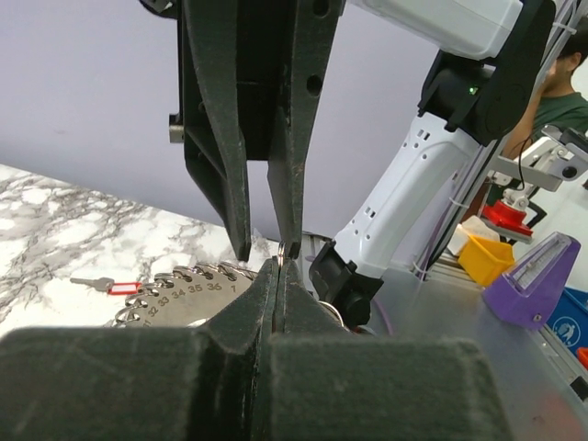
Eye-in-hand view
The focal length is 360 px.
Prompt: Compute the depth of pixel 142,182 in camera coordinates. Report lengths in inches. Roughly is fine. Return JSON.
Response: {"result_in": 29}

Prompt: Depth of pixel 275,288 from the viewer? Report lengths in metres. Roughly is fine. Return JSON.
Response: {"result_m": 0.11}

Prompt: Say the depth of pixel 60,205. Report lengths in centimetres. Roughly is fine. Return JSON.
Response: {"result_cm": 60}

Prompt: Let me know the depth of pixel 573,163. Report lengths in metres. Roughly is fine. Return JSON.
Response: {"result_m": 0.68}

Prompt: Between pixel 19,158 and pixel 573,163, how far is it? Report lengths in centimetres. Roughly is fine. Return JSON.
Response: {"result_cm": 107}

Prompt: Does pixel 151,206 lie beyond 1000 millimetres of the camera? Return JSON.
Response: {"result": false}

